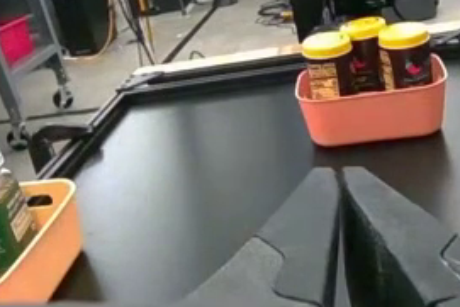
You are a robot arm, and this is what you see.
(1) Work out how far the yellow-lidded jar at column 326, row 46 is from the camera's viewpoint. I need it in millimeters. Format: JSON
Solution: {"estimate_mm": 539}
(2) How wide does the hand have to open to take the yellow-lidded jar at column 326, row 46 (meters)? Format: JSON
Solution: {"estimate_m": 0.042}
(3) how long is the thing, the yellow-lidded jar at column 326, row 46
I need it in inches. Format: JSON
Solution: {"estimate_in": 2.6}
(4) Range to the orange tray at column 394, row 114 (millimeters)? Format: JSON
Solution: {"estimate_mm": 548}
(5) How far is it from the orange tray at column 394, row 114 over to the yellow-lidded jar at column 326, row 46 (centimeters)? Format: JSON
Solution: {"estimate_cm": 9.6}
